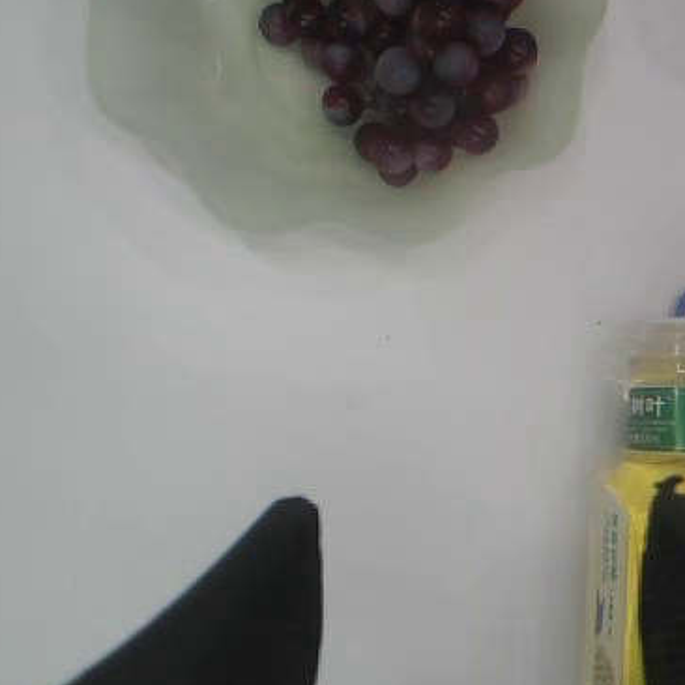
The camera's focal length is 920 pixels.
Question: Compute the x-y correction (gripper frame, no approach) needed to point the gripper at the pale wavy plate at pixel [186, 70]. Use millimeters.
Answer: Left 130 mm, up 28 mm.

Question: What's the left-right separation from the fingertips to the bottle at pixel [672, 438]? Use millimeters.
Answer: Right 84 mm.

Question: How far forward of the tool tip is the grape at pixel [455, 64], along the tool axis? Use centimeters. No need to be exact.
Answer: Approx. 28 cm.

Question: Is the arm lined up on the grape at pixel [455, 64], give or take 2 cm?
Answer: No.

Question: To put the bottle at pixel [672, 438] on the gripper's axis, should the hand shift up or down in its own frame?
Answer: Down.

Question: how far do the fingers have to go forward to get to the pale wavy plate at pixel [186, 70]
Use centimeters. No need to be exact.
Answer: Approx. 32 cm.

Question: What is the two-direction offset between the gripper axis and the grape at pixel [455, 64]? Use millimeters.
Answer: Left 9 mm, up 36 mm.

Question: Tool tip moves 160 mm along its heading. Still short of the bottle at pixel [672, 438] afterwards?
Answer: Yes.

